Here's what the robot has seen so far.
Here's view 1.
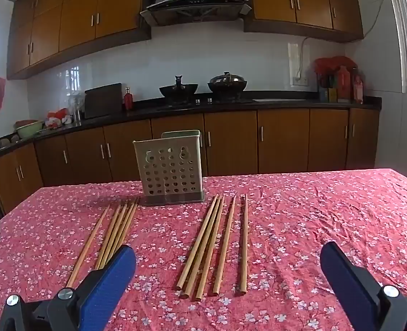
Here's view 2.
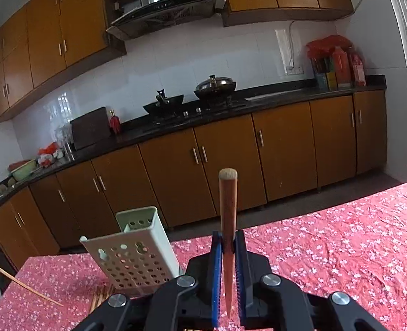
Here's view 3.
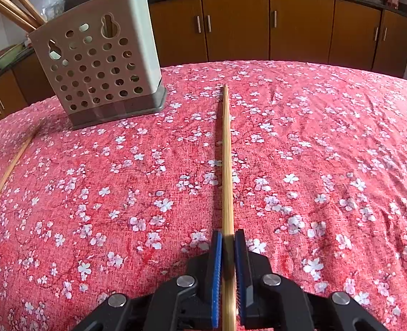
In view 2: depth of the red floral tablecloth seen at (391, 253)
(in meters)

Estimated at 0.26 m.

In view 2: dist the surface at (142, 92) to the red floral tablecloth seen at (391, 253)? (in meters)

I get 1.99 m.

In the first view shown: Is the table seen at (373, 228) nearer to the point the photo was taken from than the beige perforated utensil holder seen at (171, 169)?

yes

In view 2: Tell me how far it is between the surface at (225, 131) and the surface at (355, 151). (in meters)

Close to 1.05 m.

